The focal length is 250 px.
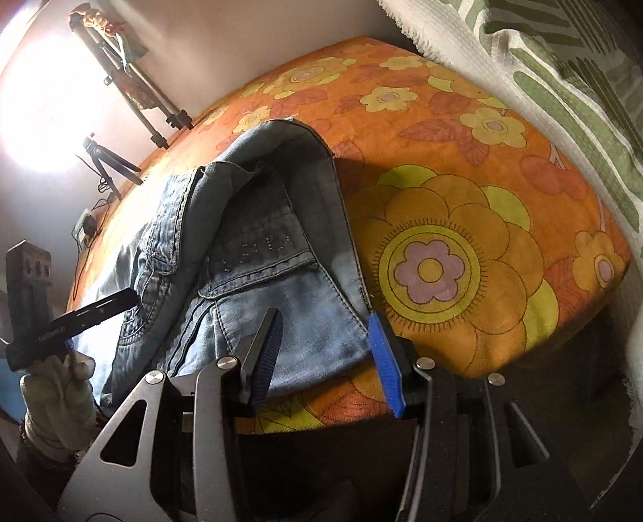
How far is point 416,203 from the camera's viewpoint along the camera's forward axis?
0.16 meters

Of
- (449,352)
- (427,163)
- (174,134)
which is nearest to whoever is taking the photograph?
(449,352)

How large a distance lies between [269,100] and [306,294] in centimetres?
34.9

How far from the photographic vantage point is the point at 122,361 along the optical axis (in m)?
0.16

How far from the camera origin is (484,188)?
0.472ft

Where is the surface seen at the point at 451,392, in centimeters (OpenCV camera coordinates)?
(4.0, 4.3, 6.0)

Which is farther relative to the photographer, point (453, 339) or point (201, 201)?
point (201, 201)

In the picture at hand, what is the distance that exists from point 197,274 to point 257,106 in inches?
12.37

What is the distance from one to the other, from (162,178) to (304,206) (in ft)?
1.22

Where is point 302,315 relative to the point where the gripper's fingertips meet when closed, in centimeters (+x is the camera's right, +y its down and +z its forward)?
(-1.3, 0.1, 2.0)

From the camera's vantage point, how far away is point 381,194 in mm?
173

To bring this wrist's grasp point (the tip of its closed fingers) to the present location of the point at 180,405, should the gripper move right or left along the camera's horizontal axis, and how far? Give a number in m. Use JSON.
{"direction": "left", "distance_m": 0.049}

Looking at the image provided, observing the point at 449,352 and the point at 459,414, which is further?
the point at 449,352

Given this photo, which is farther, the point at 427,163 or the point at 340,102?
the point at 340,102

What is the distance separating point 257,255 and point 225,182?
6.6 centimetres

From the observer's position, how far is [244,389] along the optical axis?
0.07 meters

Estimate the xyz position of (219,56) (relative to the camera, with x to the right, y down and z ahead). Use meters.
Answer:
(-0.242, -0.470, 0.401)

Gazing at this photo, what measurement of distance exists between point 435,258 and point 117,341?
0.28 metres

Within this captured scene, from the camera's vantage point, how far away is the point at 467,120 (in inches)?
6.99

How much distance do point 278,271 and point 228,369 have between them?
0.10 meters

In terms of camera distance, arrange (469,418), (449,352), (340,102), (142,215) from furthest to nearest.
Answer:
(142,215) → (340,102) → (449,352) → (469,418)

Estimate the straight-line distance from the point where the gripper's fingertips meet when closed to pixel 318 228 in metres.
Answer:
0.07

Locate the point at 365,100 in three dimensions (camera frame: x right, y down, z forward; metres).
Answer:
(0.050, -0.179, 0.244)

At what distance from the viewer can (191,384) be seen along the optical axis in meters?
0.07

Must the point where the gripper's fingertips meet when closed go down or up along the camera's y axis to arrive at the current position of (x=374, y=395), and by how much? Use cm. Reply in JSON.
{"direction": "down", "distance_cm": 4.2}

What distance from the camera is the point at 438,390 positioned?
0.205 feet

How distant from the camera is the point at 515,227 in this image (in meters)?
0.12
